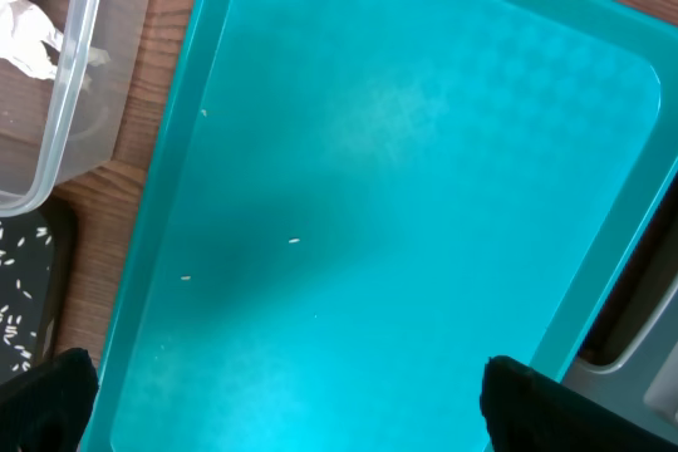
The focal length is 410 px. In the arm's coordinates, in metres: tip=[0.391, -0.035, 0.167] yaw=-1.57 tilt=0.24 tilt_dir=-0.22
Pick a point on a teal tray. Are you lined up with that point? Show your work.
Teal tray: pixel (443, 137)
Where the gripper would land: (274, 222)
Gap right in the image ≈ 0.105 m
Gap up in the image ≈ 0.054 m
Image right, in the arm's axes = (cos(yaw), sin(yaw)) = (cos(-1.57), sin(-1.57)) = (0.001, -1.000)
Image up, in the arm's axes = (-sin(yaw), cos(yaw)) = (1.000, 0.001)
Move = gap right * image right + gap up * image up = 0.105 * (0.001, -1.000) + 0.054 * (1.000, 0.001) = (0.054, -0.105) m
Target = tip + move = (0.391, -0.035) + (0.054, -0.105) = (0.445, -0.140) m
Distance to move = sqrt(0.054^2 + (-0.105)^2) = 0.118 m
Lined up (within 0.02 m)? 0.118 >= 0.02, so no
